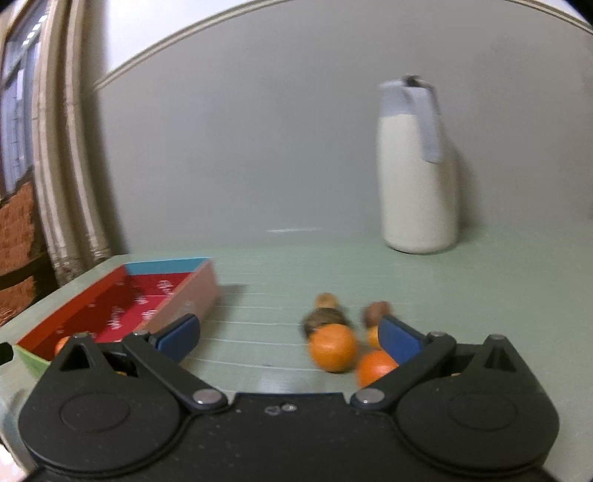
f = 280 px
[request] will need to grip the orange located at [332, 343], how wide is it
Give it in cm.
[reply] 4 cm
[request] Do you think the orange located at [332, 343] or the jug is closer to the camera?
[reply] the orange
